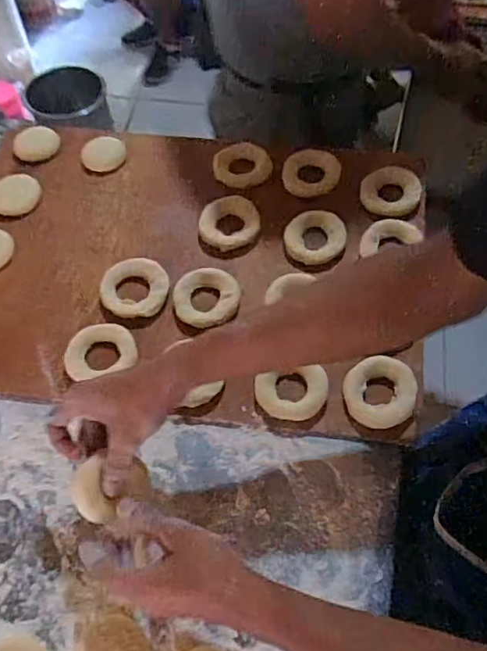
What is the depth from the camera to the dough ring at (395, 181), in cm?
71.2
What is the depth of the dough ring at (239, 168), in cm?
75.1
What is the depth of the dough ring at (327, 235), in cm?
69.9
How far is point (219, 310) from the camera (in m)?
0.64
